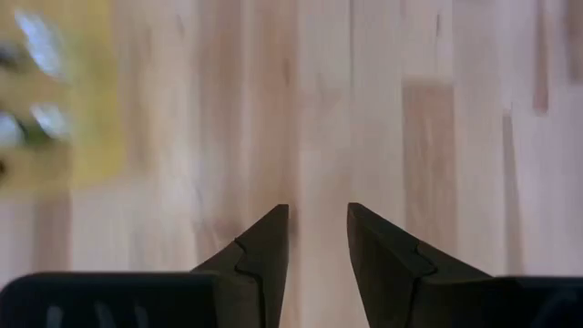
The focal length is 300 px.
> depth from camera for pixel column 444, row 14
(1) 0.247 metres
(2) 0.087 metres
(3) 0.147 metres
(1) 0.247 metres
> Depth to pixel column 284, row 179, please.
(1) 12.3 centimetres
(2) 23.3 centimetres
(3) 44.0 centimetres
(2) 23.3 centimetres
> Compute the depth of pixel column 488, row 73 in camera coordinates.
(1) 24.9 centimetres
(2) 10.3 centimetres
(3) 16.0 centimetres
(1) 24.9 centimetres
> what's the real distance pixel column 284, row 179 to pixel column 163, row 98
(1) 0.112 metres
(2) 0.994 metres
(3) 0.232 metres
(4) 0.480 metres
(1) 0.112 metres
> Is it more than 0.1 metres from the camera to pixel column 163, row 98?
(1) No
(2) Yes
(2) Yes
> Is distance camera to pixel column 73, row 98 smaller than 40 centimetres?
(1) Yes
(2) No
(1) Yes
